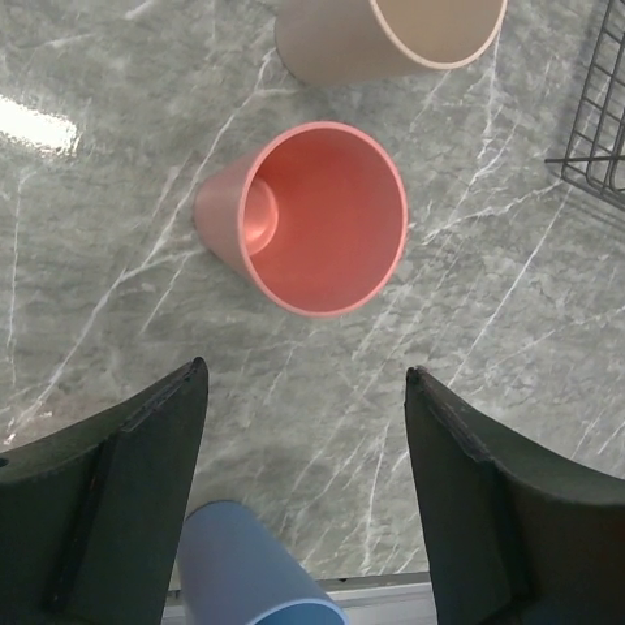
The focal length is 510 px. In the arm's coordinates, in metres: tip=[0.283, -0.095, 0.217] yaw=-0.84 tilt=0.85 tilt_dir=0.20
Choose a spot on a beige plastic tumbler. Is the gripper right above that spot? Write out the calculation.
Beige plastic tumbler: at (332, 42)
Going straight down, the gripper lands at: (156, 292)
Error right in the picture: about 0.079 m
Error up in the picture: about 0.140 m
Picture right, in the arm's axes = (cos(yaw), sin(yaw)) = (cos(-0.84), sin(-0.84)) = (0.667, -0.745)
Picture up, in the arm's axes = (-sin(yaw), cos(yaw)) = (0.745, 0.667)
Move = error right * picture right + error up * picture up = 0.079 * (0.667, -0.745) + 0.140 * (0.745, 0.667) = (0.157, 0.035) m
New position = tip + move = (0.283, -0.095) + (0.157, 0.035) = (0.440, -0.060) m
Distance to move = sqrt(0.157^2 + 0.035^2) = 0.161 m
Lined up (within 0.02 m)? 0.161 >= 0.02, so no
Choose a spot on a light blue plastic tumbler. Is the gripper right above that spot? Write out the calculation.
Light blue plastic tumbler: at (240, 576)
Going straight down, the gripper lands at: (156, 292)
Error right in the picture: about 0.021 m
Error up in the picture: about -0.153 m
Picture right, in the arm's axes = (cos(yaw), sin(yaw)) = (cos(-0.84), sin(-0.84)) = (0.667, -0.745)
Picture up, in the arm's axes = (-sin(yaw), cos(yaw)) = (0.745, 0.667)
Move = error right * picture right + error up * picture up = 0.021 * (0.667, -0.745) + (-0.153) * (0.745, 0.667) = (-0.100, -0.118) m
New position = tip + move = (0.283, -0.095) + (-0.100, -0.118) = (0.183, -0.213) m
Distance to move = sqrt((-0.100)^2 + (-0.118)^2) = 0.155 m
Lined up (within 0.02 m)? 0.155 >= 0.02, so no
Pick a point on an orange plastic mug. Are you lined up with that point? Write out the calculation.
Orange plastic mug: at (306, 215)
Going straight down, the gripper lands at: (156, 292)
Error right in the picture: about 0.087 m
Error up in the picture: about 0.049 m
Picture right, in the arm's axes = (cos(yaw), sin(yaw)) = (cos(-0.84), sin(-0.84)) = (0.667, -0.745)
Picture up, in the arm's axes = (-sin(yaw), cos(yaw)) = (0.745, 0.667)
Move = error right * picture right + error up * picture up = 0.087 * (0.667, -0.745) + 0.049 * (0.745, 0.667) = (0.095, -0.032) m
New position = tip + move = (0.283, -0.095) + (0.095, -0.032) = (0.378, -0.127) m
Distance to move = sqrt(0.095^2 + (-0.032)^2) = 0.100 m
Lined up (within 0.02 m)? 0.100 >= 0.02, so no
